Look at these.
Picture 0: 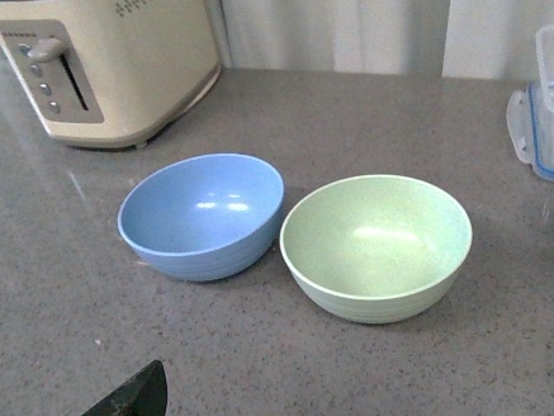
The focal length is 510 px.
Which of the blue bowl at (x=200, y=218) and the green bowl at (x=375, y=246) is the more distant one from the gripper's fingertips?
the blue bowl
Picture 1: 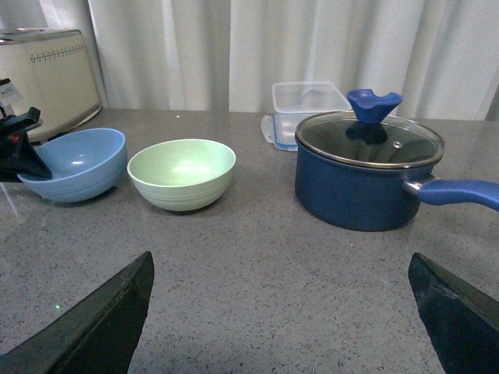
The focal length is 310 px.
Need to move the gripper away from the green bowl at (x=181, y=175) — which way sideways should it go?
right
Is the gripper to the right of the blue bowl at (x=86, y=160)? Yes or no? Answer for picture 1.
yes
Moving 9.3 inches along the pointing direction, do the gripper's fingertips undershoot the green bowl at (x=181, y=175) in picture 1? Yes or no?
yes
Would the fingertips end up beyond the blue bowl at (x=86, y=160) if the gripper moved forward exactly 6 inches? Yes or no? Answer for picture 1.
no
